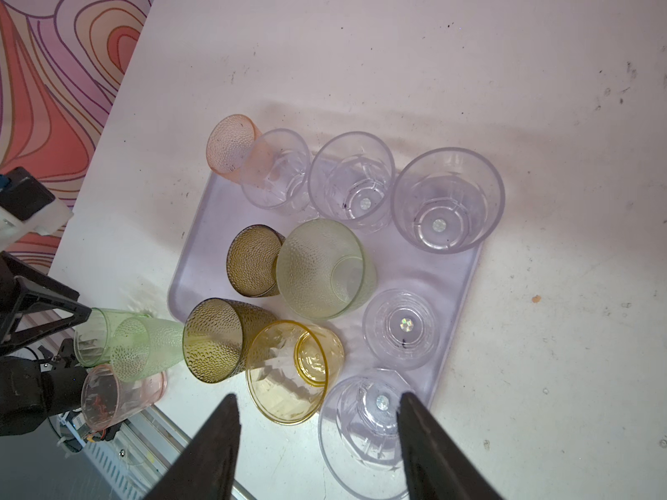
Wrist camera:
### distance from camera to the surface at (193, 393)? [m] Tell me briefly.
The range from the camera to the surface at (193, 393) is 0.381m.

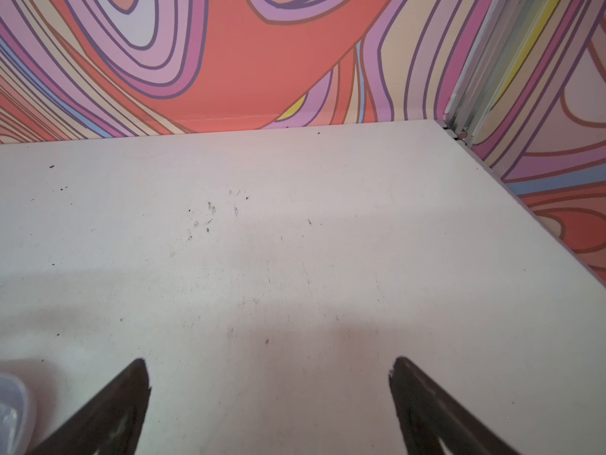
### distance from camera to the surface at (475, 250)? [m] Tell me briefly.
The range from the camera to the surface at (475, 250) is 0.231m.

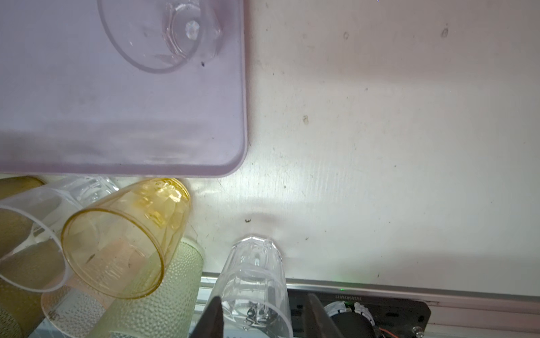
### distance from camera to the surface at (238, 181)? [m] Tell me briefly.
The range from the camera to the surface at (238, 181) is 0.242m.

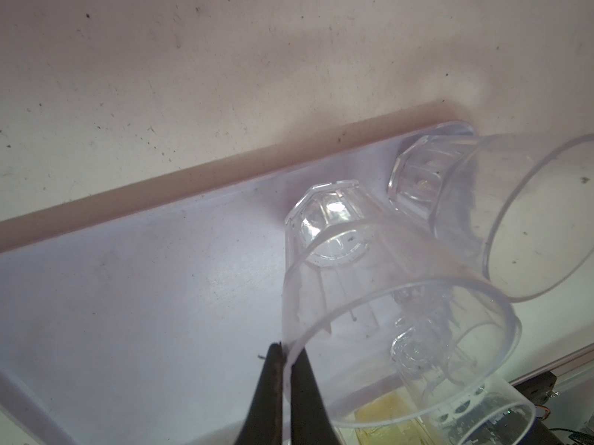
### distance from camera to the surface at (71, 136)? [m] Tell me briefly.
The range from the camera to the surface at (71, 136) is 0.127m.

